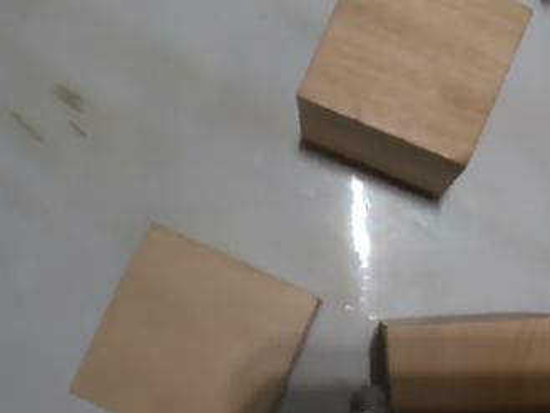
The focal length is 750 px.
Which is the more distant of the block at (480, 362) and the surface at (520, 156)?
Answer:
The surface at (520, 156).
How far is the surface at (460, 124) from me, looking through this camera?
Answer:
0.200 m.
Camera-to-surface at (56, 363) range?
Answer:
0.249 m.
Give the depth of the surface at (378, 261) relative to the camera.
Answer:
0.245 m.
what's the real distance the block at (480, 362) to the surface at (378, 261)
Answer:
0.072 m.
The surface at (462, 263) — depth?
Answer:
0.243 m.
